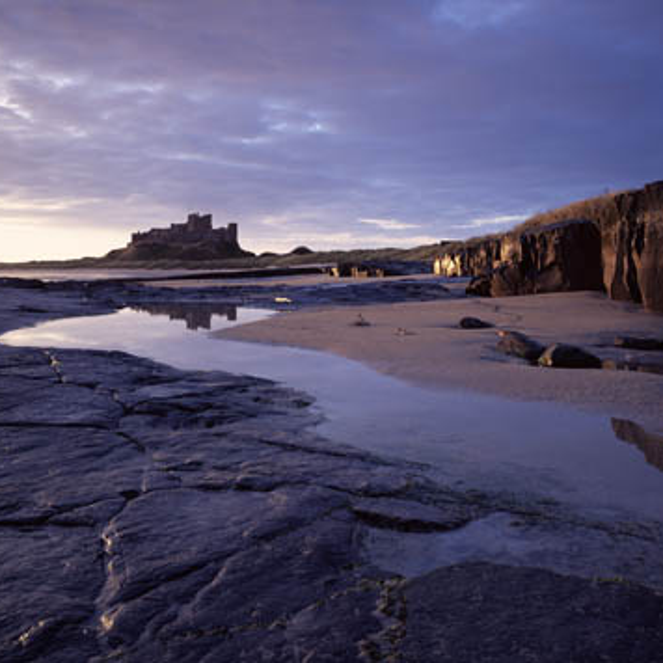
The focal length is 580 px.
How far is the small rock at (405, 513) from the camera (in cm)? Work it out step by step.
Edge pixels: (351, 508), (467, 524)
Physical size ≈ 37.6 cm
Apparent size = √((467 − 351)² + (524 − 508)²) = 117 px
Depth = focal length × physical size / apparent size = 580 × 37.6 / 117 = 186.4 cm
